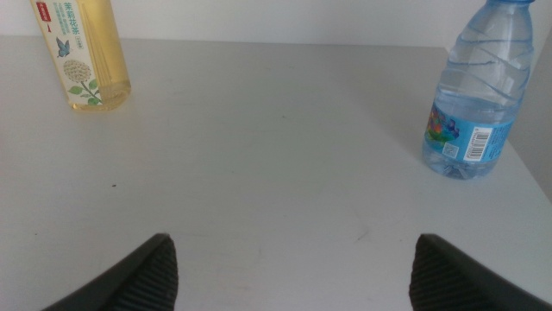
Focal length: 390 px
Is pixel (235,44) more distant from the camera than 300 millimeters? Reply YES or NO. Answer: YES
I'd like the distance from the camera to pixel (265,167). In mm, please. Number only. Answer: 360
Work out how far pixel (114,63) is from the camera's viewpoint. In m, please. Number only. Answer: 0.430
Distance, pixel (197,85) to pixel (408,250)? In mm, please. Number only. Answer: 329
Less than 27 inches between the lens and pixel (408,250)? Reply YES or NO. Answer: YES
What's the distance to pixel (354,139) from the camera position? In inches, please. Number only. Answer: 15.6
